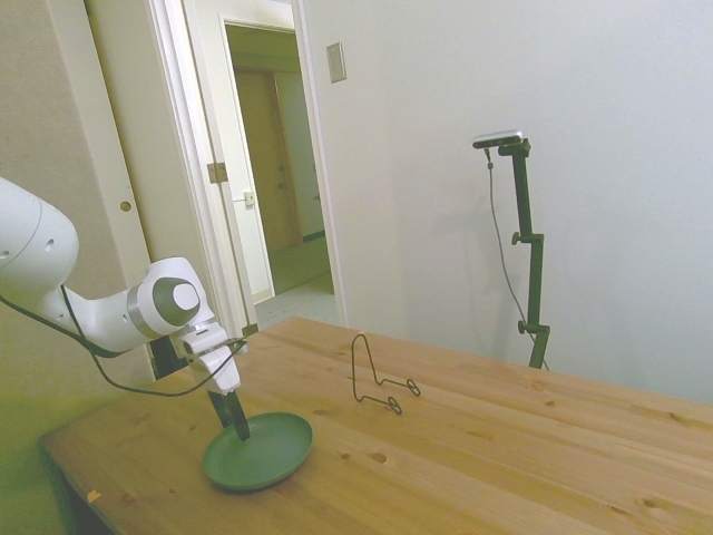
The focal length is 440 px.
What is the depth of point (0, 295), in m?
0.56
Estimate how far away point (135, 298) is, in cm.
68.8
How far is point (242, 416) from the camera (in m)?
0.79
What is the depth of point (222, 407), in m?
0.86
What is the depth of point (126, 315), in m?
0.69
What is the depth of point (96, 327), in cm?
68.9
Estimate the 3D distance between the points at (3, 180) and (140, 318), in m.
0.27
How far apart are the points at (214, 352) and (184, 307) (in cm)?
9.4
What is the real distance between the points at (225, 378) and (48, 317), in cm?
27.0
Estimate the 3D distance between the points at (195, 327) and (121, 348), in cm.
11.9
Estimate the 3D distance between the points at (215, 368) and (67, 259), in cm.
29.4
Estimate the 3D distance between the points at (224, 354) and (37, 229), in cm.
34.6
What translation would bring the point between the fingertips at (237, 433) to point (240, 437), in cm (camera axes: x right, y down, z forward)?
1.6, -0.9, -4.5
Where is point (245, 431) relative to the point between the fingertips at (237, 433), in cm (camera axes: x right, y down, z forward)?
2.5, -1.7, -3.9
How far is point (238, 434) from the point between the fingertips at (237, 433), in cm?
5.1
